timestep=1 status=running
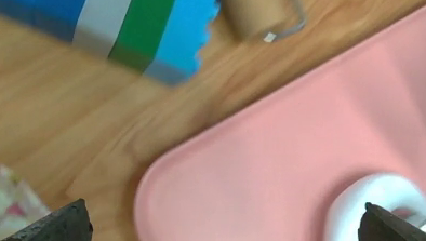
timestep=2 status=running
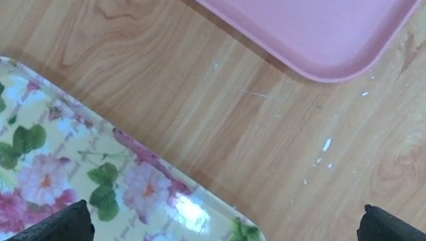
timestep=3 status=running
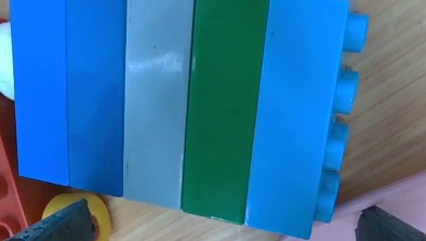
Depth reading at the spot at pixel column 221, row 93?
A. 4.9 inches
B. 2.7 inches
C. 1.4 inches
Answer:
A.
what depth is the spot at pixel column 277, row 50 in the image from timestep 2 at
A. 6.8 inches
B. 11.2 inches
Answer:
B.
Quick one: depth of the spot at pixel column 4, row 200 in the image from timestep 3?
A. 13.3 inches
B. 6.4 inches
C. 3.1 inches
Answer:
B.
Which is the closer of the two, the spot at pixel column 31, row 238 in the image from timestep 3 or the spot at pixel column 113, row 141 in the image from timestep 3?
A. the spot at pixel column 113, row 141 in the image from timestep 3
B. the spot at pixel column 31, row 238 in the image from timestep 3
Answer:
B.
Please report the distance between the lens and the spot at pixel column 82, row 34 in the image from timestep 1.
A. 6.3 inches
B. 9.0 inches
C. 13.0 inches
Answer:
B.
